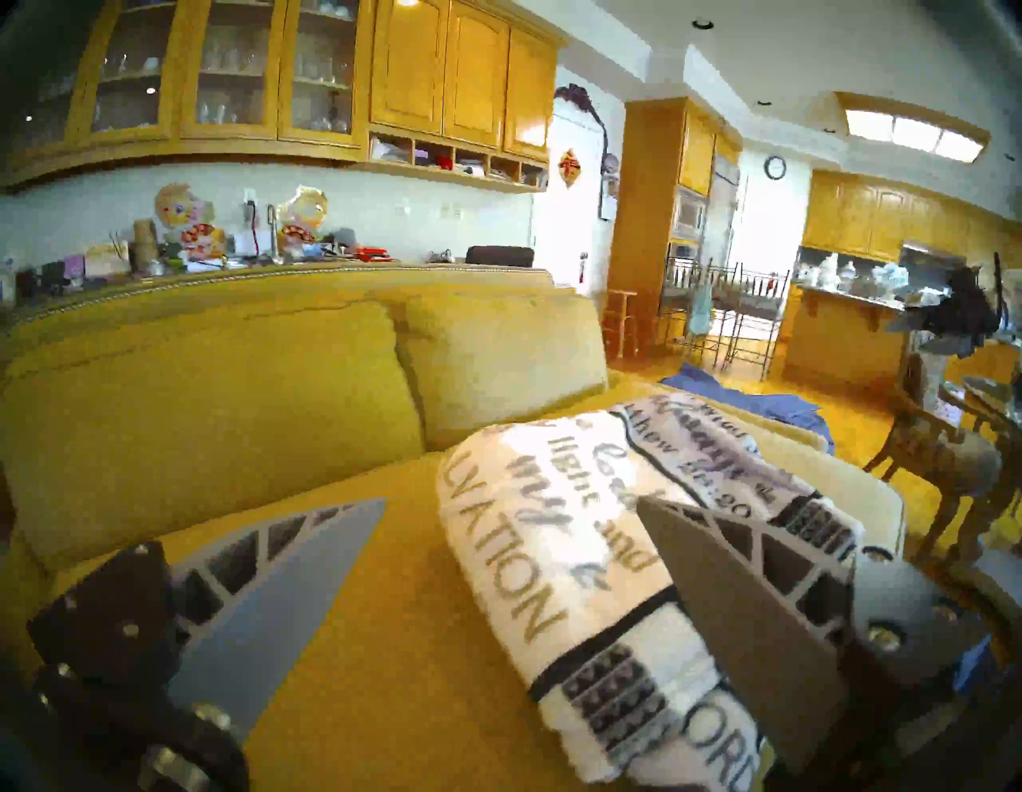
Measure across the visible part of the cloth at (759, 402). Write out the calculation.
True size ≈ 118.5 cm
Edges: (681, 369), (829, 432)
Size in pixels = √((829 − 681)² + (432 − 369)²) = 161 px
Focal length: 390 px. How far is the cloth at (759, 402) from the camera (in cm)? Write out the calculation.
Depth = focal length × true size / size in pixels = 390 × 118.5 / 161 = 287.0 cm
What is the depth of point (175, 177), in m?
1.433
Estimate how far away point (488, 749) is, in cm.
23.5
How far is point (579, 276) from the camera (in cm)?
367.0
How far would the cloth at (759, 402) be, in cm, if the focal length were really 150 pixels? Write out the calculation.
Depth = focal length × true size / size in pixels = 150 × 118.5 / 161 = 110.4 cm
